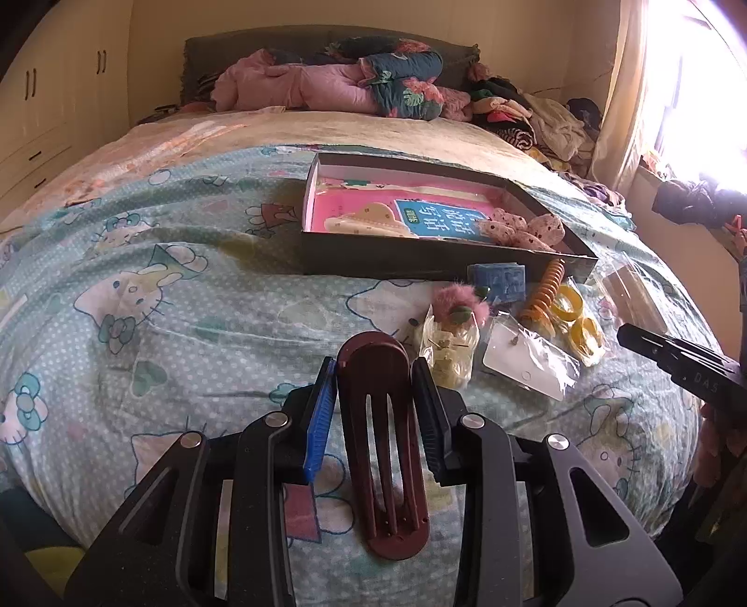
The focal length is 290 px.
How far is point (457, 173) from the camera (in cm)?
39.2
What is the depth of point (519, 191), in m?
0.378
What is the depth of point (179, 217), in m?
0.263
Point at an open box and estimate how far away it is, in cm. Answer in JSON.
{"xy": [420, 262], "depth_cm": 21.0}
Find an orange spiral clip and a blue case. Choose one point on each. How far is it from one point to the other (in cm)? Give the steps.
Orange spiral clip: pixel (544, 294), depth ≈ 20.0 cm
Blue case: pixel (497, 280), depth ≈ 19.6 cm
Offset in the image plane ≈ 4.6 cm
Depth offset = 20.0 − 19.6 = 0.4 cm
Straight-line distance = √(offset in the image plane² + depth offset²) = √(4.6² + 0.4²) = 4.6 cm
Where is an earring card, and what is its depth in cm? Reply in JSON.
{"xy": [528, 367], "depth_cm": 16.4}
